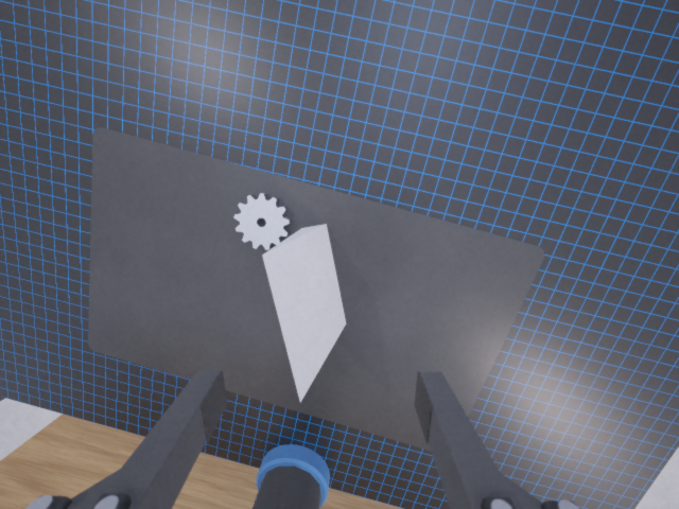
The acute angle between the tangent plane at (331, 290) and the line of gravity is 13°.
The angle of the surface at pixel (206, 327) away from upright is 90°.
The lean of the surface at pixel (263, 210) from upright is 90°.
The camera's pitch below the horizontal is 75°.
